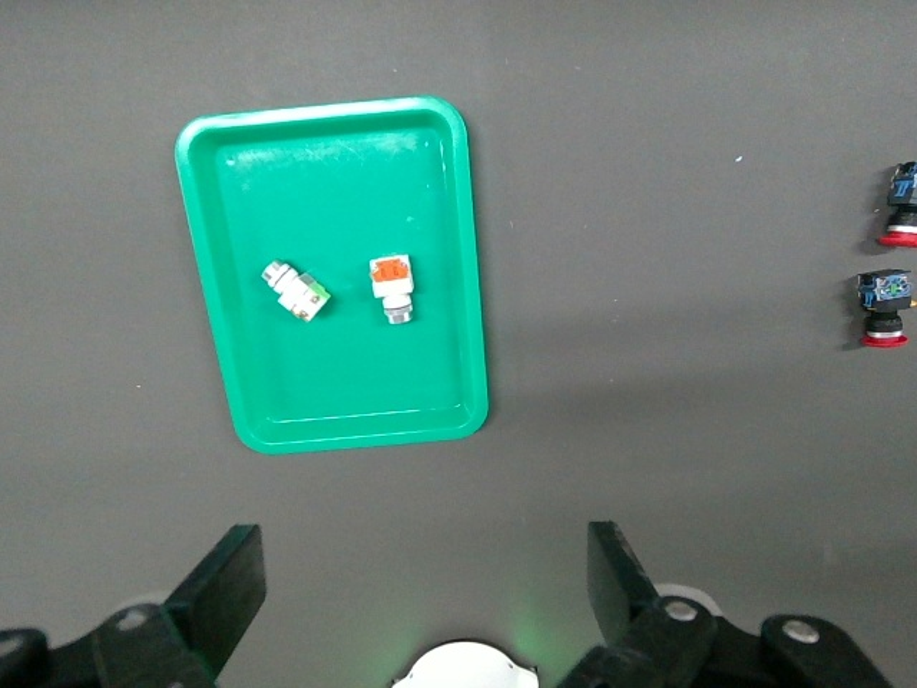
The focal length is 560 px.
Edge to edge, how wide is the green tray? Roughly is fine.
Roughly 26 cm.

